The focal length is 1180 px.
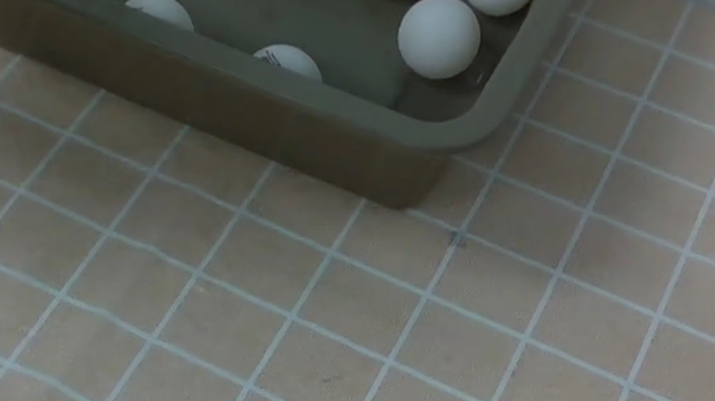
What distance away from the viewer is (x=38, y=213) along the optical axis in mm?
551

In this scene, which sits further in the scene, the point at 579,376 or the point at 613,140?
the point at 613,140

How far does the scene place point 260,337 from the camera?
518 millimetres

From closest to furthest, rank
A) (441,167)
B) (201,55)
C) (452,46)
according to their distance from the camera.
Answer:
(201,55), (441,167), (452,46)

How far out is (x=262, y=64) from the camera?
488 mm

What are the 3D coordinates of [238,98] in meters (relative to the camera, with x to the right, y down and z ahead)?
(-0.053, -0.045, 0.528)

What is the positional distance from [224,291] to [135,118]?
0.366ft

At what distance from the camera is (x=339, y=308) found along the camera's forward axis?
529 millimetres

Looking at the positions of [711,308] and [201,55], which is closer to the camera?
[201,55]

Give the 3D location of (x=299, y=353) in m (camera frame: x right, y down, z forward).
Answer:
(-0.025, 0.067, 0.515)

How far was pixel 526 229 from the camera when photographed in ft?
1.84

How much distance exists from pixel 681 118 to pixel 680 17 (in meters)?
0.07

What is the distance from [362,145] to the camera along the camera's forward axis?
512 millimetres

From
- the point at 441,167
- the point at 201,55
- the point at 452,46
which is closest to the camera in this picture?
the point at 201,55

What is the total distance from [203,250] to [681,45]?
0.28 m

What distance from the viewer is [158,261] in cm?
53.9

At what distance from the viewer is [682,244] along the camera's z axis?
0.56 m

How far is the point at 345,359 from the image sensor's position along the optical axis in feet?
1.69

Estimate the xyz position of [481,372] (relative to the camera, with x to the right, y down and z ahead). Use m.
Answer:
(0.054, 0.075, 0.514)

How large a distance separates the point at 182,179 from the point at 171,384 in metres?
0.11

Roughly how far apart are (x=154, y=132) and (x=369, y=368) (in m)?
0.17

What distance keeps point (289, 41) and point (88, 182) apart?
0.13 m
